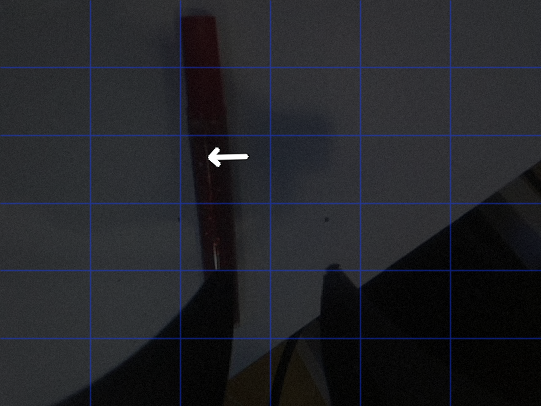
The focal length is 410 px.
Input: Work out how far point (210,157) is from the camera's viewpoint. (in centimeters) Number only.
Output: 14.5
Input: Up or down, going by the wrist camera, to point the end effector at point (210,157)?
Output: up
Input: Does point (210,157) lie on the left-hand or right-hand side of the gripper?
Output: left
